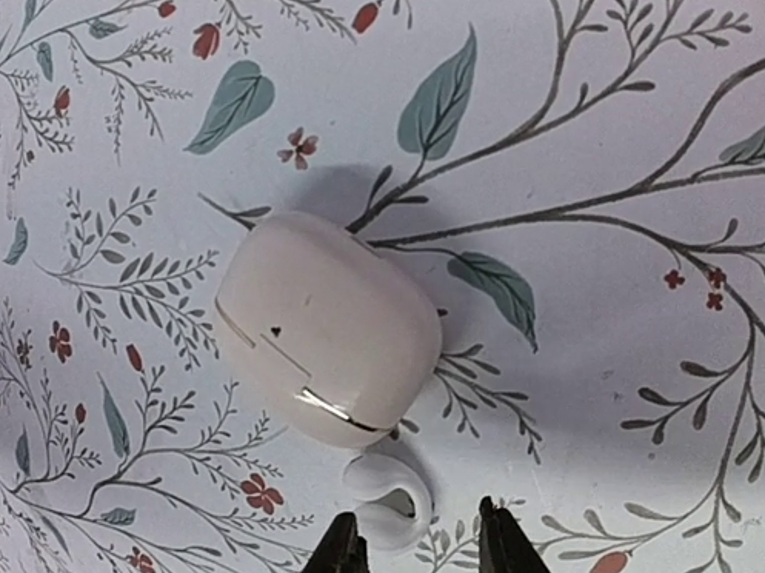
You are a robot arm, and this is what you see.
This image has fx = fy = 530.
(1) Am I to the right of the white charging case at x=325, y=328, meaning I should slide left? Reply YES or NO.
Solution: YES
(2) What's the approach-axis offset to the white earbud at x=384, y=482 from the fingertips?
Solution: Approx. 2.7 centimetres
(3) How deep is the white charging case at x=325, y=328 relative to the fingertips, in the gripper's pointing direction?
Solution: Approx. 2.8 centimetres
